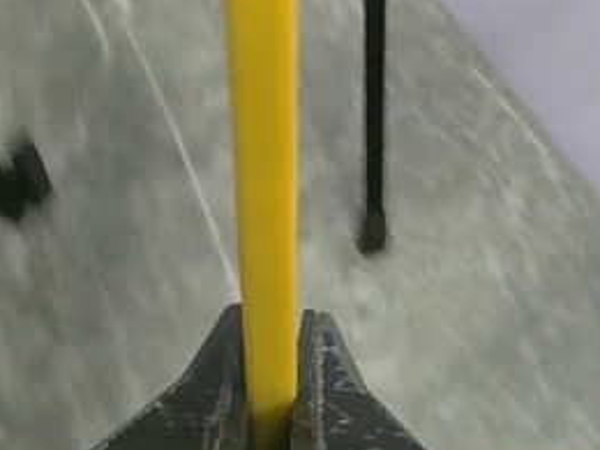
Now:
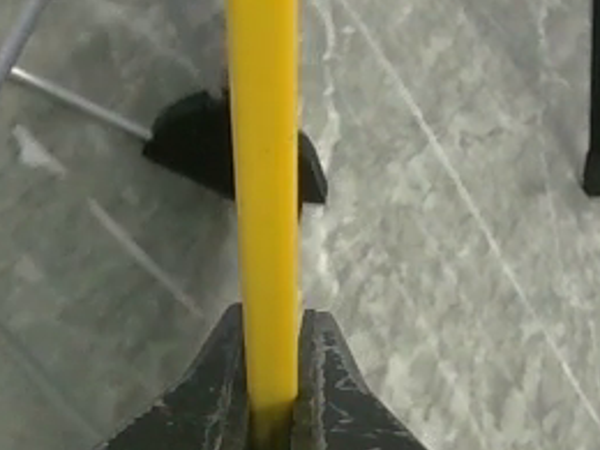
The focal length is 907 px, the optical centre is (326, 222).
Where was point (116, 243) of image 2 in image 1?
out of view
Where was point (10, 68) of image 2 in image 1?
out of view
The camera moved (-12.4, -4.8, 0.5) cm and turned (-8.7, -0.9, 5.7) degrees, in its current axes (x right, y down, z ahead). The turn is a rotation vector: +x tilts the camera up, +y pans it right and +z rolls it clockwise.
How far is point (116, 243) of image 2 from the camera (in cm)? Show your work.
In image 1: out of view, so can't triangulate
Depth ≈ 32.5 cm
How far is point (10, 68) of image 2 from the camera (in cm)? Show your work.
In image 1: out of view, so can't triangulate
Depth ≈ 33.3 cm
